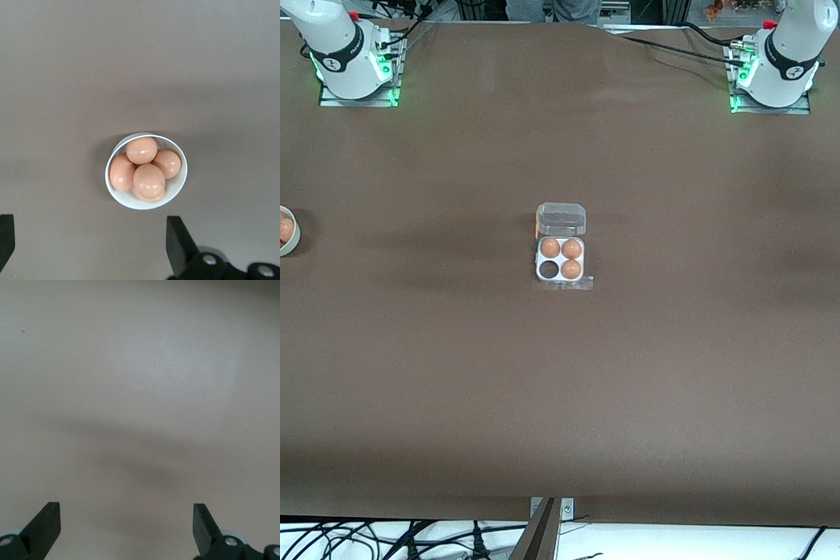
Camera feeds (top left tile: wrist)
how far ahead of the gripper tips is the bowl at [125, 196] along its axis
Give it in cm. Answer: Looks like 20.9 centimetres.
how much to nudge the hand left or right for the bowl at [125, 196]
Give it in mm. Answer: Just about 35 millimetres to the right.
